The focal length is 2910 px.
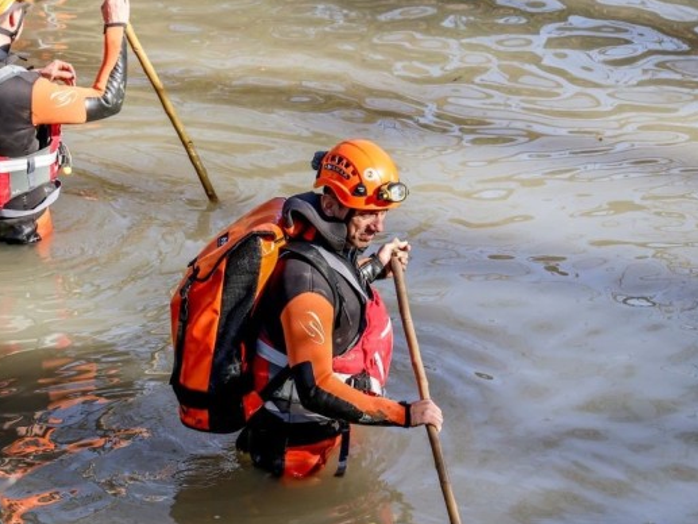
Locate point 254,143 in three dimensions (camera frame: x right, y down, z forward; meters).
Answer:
(-0.69, -0.87, 21.27)

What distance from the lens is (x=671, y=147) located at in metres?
20.7

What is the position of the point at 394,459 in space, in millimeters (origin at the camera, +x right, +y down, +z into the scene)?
(218, 941, 13833)

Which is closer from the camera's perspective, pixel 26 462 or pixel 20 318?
pixel 26 462

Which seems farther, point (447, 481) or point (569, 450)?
point (569, 450)

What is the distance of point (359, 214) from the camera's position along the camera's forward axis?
11405 mm

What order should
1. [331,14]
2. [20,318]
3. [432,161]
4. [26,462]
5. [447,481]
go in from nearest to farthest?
1. [447,481]
2. [26,462]
3. [20,318]
4. [432,161]
5. [331,14]

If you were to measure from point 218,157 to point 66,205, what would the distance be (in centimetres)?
191

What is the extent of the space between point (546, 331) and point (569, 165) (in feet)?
14.3

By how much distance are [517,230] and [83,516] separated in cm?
630

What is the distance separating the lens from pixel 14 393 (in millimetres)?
14849

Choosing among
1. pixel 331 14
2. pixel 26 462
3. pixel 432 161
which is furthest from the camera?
pixel 331 14

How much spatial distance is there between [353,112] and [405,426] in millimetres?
11053

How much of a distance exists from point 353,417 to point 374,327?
979mm

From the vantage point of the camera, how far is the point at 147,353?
15.6 meters

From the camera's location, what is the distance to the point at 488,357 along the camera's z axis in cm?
1561

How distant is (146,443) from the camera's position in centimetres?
1393

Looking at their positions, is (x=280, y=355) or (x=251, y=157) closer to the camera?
(x=280, y=355)

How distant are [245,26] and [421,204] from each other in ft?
21.9

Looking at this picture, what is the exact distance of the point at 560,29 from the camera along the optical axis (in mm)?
25028

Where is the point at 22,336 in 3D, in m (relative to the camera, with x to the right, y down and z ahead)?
(-1.82, 0.42, 16.17)

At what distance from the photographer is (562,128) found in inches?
845

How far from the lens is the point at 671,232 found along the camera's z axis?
60.1 ft
